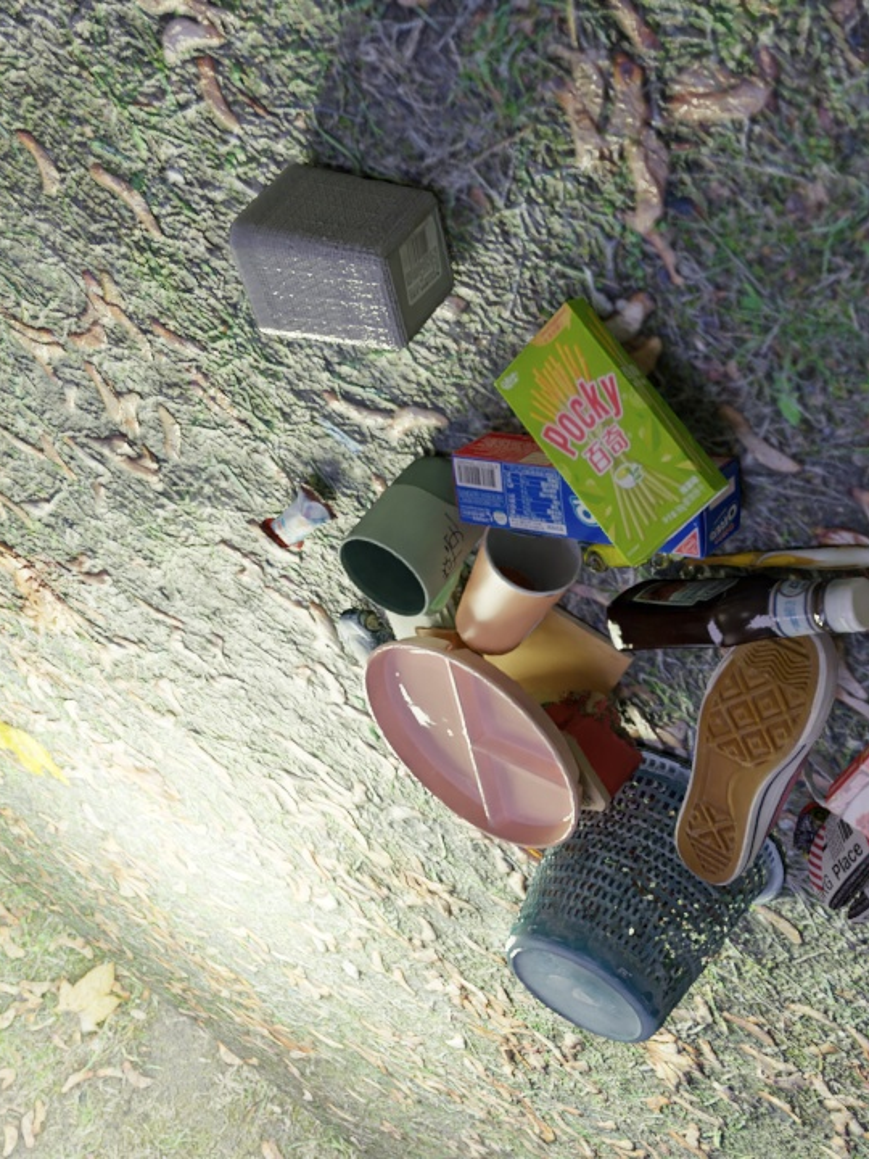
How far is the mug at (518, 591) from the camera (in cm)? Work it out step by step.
Opposite edges: (538, 535), (493, 655)
Real span ≈ 10.1 cm
Span in the image = √((538 − 493)² + (655 − 535)²) = 128 px
Focal length ≈ 1480 px
Depth = focal length × real span / span in the image = 1480 × 10.1 / 128 = 116.8 cm
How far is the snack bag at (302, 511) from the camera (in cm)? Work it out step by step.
Opposite edges: (266, 537), (324, 486)
Real span ≈ 6.8 cm
Span in the image = √((324 − 266)² + (537 − 486)²) = 77 px
Depth = focal length × real span / span in the image = 1480 × 6.8 / 77 = 130.7 cm
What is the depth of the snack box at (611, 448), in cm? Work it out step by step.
Opposite edges: (527, 344), (678, 532)
Real span ≈ 15.6 cm
Span in the image = √((678 − 527)² + (532 − 344)²) = 241 px
Depth = focal length × real span / span in the image = 1480 × 15.6 / 241 = 95.8 cm
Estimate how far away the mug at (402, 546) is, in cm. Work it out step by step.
Opposite edges: (451, 461), (350, 582)
Real span ≈ 12.2 cm
Span in the image = √((451 − 350)² + (582 − 461)²) = 158 px
Depth = focal length × real span / span in the image = 1480 × 12.2 / 158 = 114.3 cm
